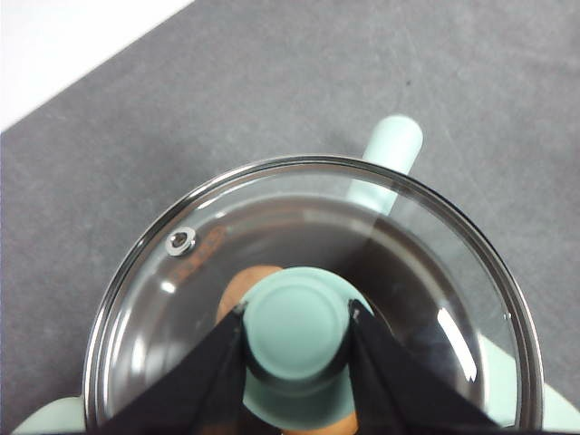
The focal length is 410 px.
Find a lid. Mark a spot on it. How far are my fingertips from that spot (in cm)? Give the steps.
Where the fingertips would meet: at (300, 316), depth ≈ 12.3 cm
Lid: at (266, 219), depth ≈ 17.3 cm
Forward = object depth − fingertip depth = 17.3 − 12.3 = 5.0 cm
Right of the fingertips ≈ -1.4 cm
Down from the fingertips ≈ -2.9 cm
Distance = √(forward² + right² + down²) = √(5.0² + (-1.4)² + (-2.9)²) = 5.9 cm
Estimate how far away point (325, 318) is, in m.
0.11
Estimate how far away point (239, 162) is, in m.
0.40
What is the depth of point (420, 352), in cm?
15.5
